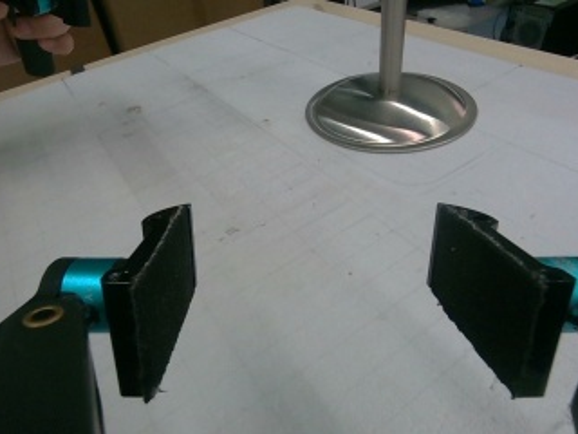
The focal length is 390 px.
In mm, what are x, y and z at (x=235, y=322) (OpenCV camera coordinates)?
(-29, 56, 208)

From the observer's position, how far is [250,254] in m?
0.244

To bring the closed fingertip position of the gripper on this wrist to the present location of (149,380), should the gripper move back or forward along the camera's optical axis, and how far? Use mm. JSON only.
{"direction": "back", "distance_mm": 43}

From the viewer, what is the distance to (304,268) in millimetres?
231

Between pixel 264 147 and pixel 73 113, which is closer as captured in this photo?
pixel 264 147

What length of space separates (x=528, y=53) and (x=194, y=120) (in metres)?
0.355

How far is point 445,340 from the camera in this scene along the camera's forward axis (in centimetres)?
19.0

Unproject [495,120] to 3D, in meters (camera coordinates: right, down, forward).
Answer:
(0.169, -0.079, 0.328)

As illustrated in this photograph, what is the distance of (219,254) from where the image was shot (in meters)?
0.246

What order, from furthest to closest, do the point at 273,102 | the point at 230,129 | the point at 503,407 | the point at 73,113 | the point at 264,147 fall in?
the point at 73,113 → the point at 273,102 → the point at 230,129 → the point at 264,147 → the point at 503,407

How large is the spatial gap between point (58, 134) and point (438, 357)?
1.325 feet

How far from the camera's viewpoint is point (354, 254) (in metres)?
0.235

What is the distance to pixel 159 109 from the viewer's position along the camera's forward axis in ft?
1.354

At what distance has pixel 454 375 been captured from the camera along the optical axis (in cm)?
17.7

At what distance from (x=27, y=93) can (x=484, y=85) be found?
1.771 ft

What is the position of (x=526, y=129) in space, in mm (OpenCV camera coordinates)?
(185, -68, 313)

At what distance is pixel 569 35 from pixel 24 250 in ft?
5.950

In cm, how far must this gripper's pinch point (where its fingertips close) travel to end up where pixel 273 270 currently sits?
12.3

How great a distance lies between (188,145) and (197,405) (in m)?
0.235

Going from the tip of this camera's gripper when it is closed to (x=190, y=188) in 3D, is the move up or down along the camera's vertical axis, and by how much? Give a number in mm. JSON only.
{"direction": "up", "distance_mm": 28}

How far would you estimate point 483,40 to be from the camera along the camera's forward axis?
0.460 metres

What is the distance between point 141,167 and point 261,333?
0.656ft

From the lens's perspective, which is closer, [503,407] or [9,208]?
[503,407]

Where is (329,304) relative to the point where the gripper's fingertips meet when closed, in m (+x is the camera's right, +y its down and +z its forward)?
(0.017, 0.040, 0.098)

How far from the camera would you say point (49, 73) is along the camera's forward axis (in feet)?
1.071

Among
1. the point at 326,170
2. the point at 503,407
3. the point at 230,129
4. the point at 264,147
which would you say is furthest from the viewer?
the point at 230,129

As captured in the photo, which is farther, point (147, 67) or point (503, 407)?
point (147, 67)
